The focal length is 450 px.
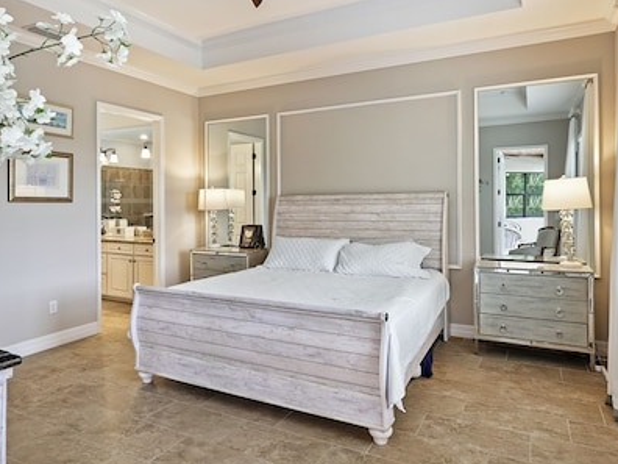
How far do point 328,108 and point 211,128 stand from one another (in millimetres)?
1579

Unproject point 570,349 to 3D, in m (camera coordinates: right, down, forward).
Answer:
(1.94, 0.86, 3.39)

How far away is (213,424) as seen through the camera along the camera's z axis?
2645mm

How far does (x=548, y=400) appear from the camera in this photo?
2917mm

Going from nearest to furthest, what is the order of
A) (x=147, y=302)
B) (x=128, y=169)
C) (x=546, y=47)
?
(x=147, y=302) → (x=546, y=47) → (x=128, y=169)

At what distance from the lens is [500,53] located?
388cm

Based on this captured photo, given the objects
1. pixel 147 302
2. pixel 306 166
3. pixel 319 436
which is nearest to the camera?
pixel 319 436

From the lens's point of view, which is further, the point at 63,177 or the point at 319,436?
the point at 63,177

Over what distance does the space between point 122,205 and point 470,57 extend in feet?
17.2

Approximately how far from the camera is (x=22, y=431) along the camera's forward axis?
2.56 meters

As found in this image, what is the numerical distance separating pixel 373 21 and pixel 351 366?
284 centimetres

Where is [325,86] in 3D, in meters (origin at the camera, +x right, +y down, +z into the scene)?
(0.17, -1.53, 4.66)

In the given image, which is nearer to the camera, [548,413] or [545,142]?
[548,413]

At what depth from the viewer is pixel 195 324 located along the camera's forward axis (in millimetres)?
2910

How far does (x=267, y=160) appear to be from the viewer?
5.04 metres

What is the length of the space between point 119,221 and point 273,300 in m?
4.77

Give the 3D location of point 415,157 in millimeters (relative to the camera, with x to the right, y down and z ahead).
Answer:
(1021, -723, 4269)

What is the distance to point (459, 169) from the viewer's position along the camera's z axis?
13.4 ft

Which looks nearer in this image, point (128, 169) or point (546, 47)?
point (546, 47)

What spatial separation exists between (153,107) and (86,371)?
9.16ft

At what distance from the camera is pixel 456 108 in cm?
407

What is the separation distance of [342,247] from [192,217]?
219cm

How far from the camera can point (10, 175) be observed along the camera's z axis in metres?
3.65
